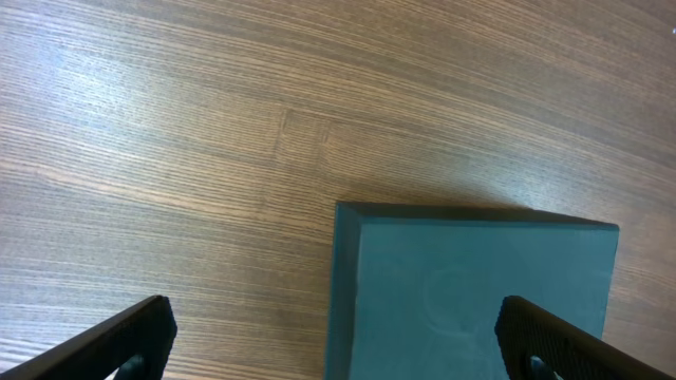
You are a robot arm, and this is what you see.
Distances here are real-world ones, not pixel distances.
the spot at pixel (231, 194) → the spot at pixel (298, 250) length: 7.2cm
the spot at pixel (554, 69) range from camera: 31.9cm
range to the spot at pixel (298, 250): 29.0cm
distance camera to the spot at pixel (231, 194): 27.5cm
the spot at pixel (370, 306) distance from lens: 22.1cm
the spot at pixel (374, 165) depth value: 29.5cm
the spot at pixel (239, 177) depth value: 27.5cm
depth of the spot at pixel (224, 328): 28.5cm
